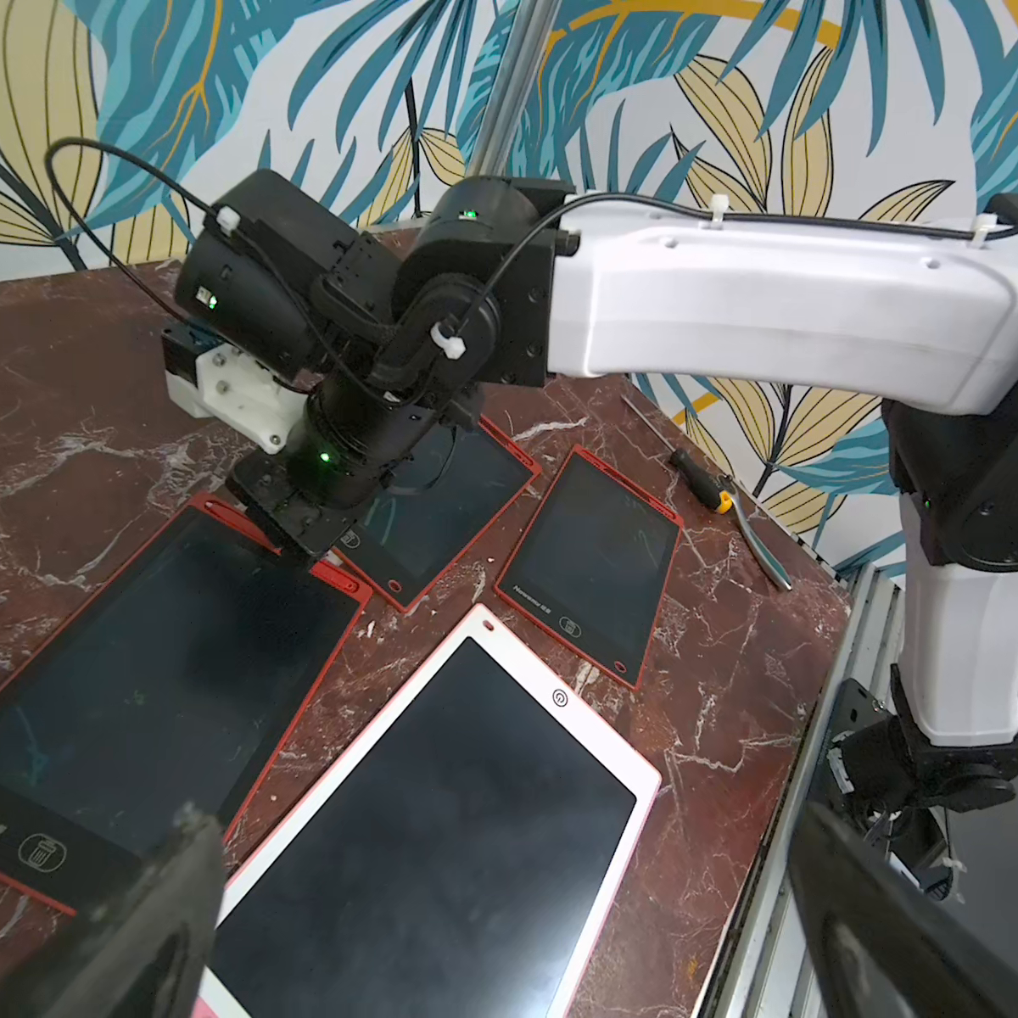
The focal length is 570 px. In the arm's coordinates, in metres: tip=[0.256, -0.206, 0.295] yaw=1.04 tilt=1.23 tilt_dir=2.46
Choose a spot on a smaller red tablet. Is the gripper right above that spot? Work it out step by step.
Smaller red tablet: at (588, 567)
Spot straight below the gripper: (284, 979)
Offset right in the image ≈ 0.201 m
Offset up in the image ≈ 0.291 m
Image right, in the arm's axes = (cos(yaw), sin(yaw)) = (cos(1.04), sin(1.04)) = (0.506, 0.862)
Image up, in the arm's axes = (-sin(yaw), cos(yaw)) = (-0.862, 0.506)
Move = offset right * image right + offset up * image up = 0.201 * (0.506, 0.862) + 0.291 * (-0.862, 0.506) = (-0.149, 0.321) m
Goal = tip + move = (0.256, -0.206) + (-0.149, 0.321) = (0.107, 0.115) m
Length of the move = sqrt((-0.149)^2 + 0.321^2) = 0.354 m
Lined up (within 0.02 m)? 0.354 >= 0.02, so no
